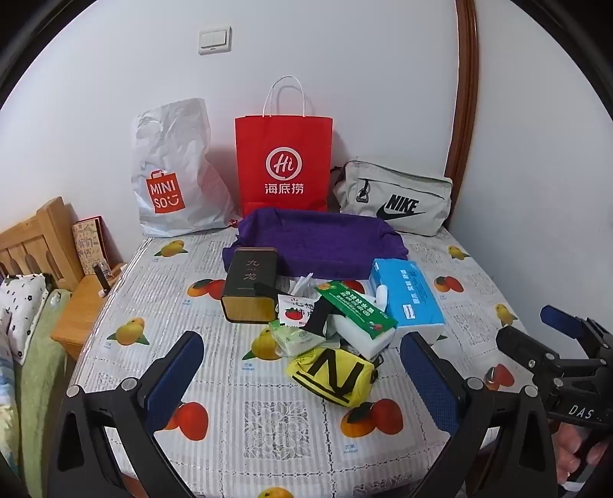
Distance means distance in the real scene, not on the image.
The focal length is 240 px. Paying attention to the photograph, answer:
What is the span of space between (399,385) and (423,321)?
9.7cm

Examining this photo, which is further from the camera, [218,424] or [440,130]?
[440,130]

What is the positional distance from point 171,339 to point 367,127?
723mm

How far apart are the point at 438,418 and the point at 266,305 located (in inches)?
11.22

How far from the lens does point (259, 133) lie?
47.2 cm

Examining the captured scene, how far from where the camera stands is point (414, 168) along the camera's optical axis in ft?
1.885

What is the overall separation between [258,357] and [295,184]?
16.30 inches

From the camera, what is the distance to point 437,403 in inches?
2.66

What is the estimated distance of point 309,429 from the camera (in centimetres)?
23.1

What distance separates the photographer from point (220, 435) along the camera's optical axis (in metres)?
0.213

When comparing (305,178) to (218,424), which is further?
(305,178)

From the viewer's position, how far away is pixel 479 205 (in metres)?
0.618

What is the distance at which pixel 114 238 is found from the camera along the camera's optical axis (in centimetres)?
66.6

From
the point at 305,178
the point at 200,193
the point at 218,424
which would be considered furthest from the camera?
the point at 305,178

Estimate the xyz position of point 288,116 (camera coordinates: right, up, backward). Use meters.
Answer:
(-0.032, 0.338, -0.454)

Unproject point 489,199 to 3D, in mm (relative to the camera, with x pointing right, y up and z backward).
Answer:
(609, 219, -565)

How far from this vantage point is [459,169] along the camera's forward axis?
656 millimetres

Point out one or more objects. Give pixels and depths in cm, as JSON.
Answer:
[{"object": "white plastic bag", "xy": [168, 172], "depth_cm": 40.8}, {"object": "grey pouch", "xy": [394, 199], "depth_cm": 56.8}, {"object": "red paper bag", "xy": [283, 161], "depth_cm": 51.7}]
